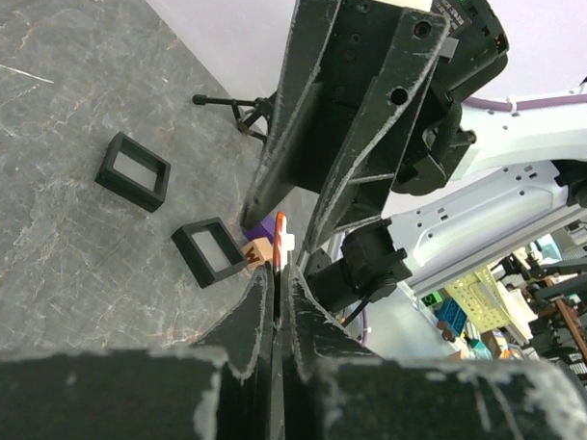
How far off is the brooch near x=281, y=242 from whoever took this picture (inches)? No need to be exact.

6 inches, roughly.

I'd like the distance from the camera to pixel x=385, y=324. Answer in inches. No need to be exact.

It's about 29 inches away.

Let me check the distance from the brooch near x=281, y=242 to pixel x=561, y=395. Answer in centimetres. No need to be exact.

approx 12 centimetres

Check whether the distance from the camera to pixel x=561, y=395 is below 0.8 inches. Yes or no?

No

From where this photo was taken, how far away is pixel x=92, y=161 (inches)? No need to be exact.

About 17 inches from the camera.

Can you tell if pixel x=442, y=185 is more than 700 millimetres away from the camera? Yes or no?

No

